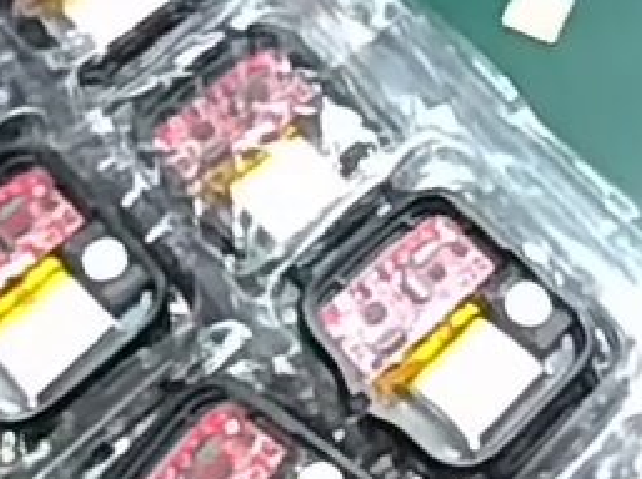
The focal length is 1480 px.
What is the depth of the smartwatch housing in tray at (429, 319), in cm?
24.9
